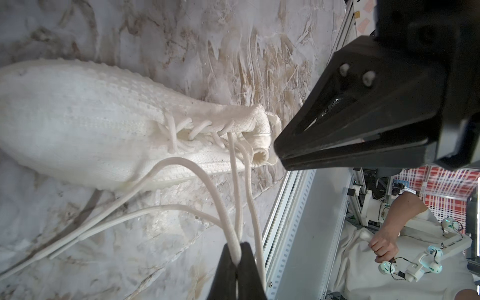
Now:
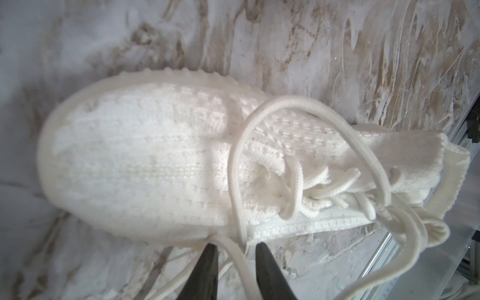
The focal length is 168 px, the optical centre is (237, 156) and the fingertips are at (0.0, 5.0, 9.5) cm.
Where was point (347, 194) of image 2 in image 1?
[208, 136]
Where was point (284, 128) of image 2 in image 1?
[165, 99]
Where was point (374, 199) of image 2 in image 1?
[226, 139]
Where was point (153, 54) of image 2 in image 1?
[51, 48]
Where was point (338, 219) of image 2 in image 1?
[219, 162]
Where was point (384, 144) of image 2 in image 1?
[230, 110]
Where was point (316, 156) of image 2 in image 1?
[186, 115]
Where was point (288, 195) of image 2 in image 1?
[169, 138]
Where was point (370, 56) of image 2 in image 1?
[231, 64]
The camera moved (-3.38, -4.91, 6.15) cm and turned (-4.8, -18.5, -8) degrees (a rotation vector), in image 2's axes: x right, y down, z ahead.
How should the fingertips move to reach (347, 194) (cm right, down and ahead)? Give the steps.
Match in image 1: (208, 136)
Lens distortion: small
Corrected for the turn = (208, 136) rotated by (4.8, 18.5, 8) degrees = (267, 121)
Parallax in x = 267 - 347 = -80 px
Pixels from centre = 267 - 237 = 30 px
Depth = (focal length * move right - pixels from centre * move ahead) / parallax = (168 * (-3.38) - 30 * 6.15) / (-80) = (-567.84 - 184.5) / (-80) = -752.34 / (-80) = 9.4 cm
Right of the camera = (x - centre x) * depth / focal length = (347 - 237) * 9.4 / 168 = 6.2 cm
Down from the camera = (y - centre y) * depth / focal length = (194 - 156) * 9.4 / 168 = 2.1 cm
From the fingertips = (right, down, depth) - fingertips = (6.2, 2.1, 9.4) - (0.0, 5.0, 9.5) = (6.2, -2.9, -0.1) cm
If I closed now, would that point be between the fingertips? no
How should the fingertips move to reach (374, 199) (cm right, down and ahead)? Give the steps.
Match in image 1: (226, 139)
Lens distortion: small
Corrected for the turn = (226, 139) rotated by (4.8, 18.5, 8) degrees = (285, 126)
Parallax in x = 285 - 374 = -89 px
Pixels from centre = 285 - 237 = 48 px
Depth = (focal length * move right - pixels from centre * move ahead) / parallax = (168 * (-3.38) - 48 * 6.15) / (-89) = (-567.84 - 295.2) / (-89) = -863.04 / (-89) = 9.7 cm
Right of the camera ≈ 8.0 cm
Down from the camera ≈ 2.3 cm
From the fingertips = (right, down, depth) - fingertips = (8.0, 2.3, 9.7) - (0.0, 5.0, 9.5) = (8.0, -2.7, 0.2) cm
If I closed now, would that point be between the fingertips? no
